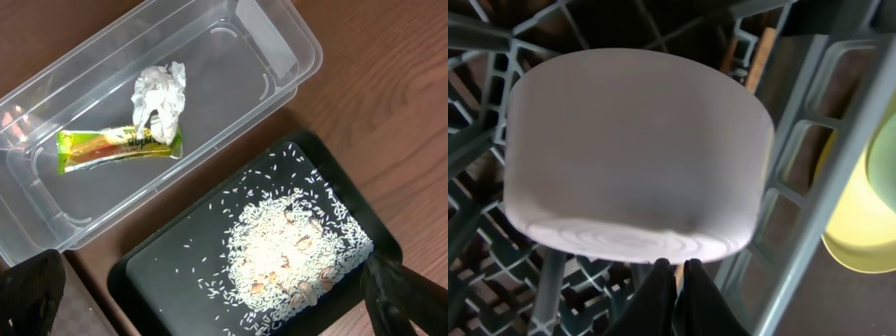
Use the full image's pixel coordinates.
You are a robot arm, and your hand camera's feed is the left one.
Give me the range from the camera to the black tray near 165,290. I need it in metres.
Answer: The depth is 0.344 m.
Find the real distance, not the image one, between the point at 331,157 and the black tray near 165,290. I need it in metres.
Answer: They're about 0.238 m apart.
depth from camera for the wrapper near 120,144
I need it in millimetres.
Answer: 320 mm or so.
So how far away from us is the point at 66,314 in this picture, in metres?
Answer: Somewhere near 0.334 m.
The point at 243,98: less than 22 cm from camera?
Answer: No
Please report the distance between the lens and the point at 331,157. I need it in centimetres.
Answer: Maybe 33.7 cm.
